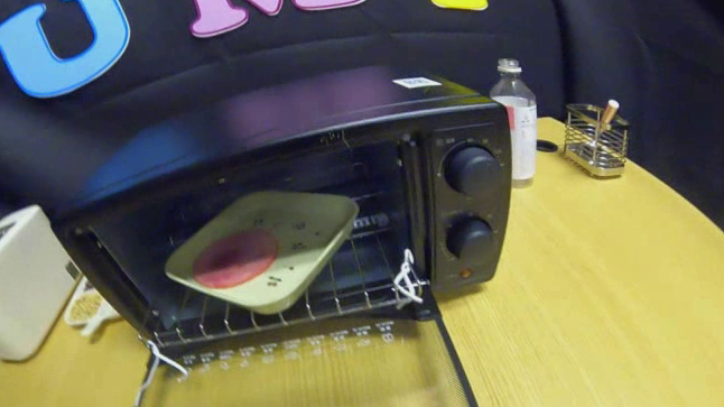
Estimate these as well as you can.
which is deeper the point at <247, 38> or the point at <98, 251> point at <247, 38>
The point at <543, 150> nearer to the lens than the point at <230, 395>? No.
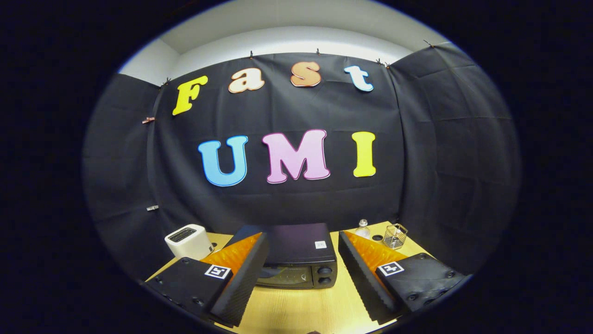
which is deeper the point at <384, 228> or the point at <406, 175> point at <406, 175>
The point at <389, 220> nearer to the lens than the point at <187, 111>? No.
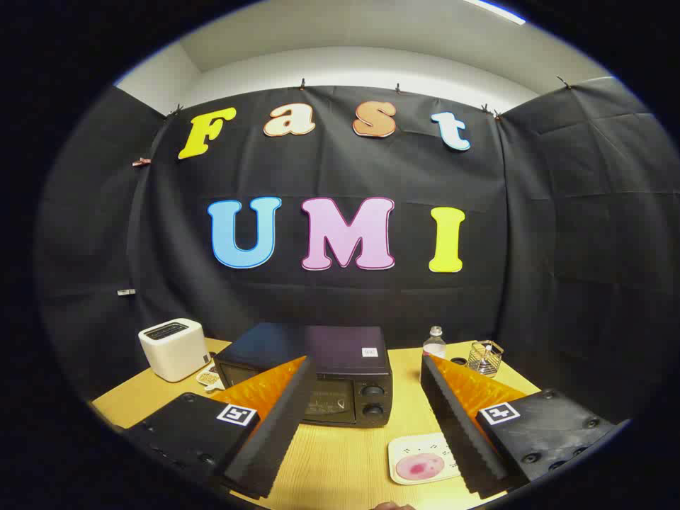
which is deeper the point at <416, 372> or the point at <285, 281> point at <285, 281>
